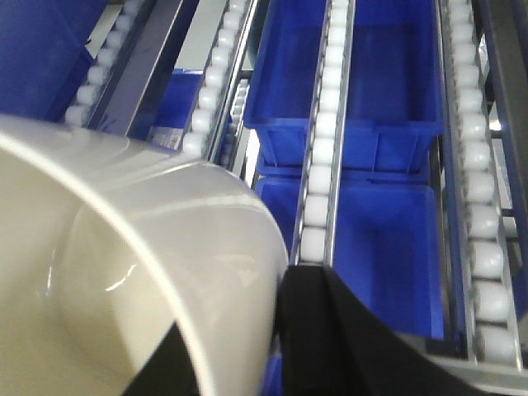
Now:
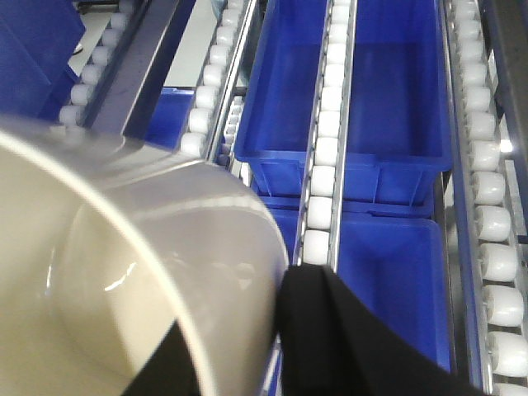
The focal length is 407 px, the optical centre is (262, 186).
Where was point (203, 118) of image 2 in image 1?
[212, 96]
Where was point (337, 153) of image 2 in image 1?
[336, 126]
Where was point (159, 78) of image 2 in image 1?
[170, 60]
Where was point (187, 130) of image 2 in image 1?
[197, 107]
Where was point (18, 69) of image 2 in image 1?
[40, 50]
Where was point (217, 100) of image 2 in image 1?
[225, 80]
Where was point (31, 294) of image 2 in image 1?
moved
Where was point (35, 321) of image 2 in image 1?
moved
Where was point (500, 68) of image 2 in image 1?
[489, 48]
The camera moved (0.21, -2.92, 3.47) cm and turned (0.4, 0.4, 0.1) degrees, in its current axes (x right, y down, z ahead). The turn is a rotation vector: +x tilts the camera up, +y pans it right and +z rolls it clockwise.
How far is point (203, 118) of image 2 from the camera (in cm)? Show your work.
Match in image 1: (212, 96)
Lens distortion: small
Corrected for the turn = (212, 96) rotated by (-0.4, -0.4, -0.1) degrees = (209, 99)
Shift in y = 99 - 118 = -19 px
Pixels from centre = 99 - 186 = -87 px
Depth = (focal length * move down - pixels from centre * move ahead) / shift = (407 * (-2.92) - (-87) * 3.47) / (-19) = (-1188.44 - (-301.89)) / (-19) = -886.55 / (-19) = 46.7 cm
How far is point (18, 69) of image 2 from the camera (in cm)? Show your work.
Match in image 1: (40, 50)
Lens distortion: small
Corrected for the turn = (40, 50) rotated by (-0.4, -0.4, -0.1) degrees = (37, 53)
Shift in x = 37 - 18 = 19 px
Pixels from centre = 37 - 262 = -225 px
Depth = (focal length * move right - pixels from centre * move ahead) / shift = (407 * 0.21 - (-225) * 3.47) / 19 = (85.47 - (-780.75)) / 19 = 866.22 / 19 = 45.6 cm
